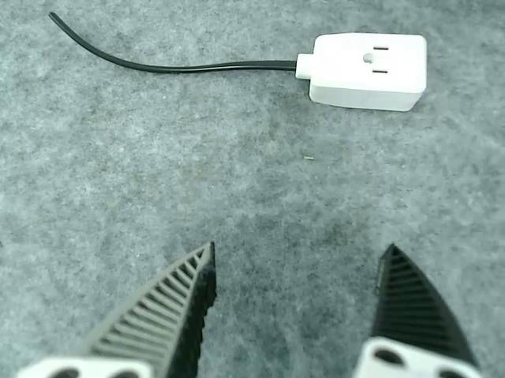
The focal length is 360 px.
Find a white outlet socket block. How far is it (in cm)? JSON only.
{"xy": [367, 71], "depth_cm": 15.6}
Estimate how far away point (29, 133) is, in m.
0.17
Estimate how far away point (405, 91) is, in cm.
15.5
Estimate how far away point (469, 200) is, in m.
0.16
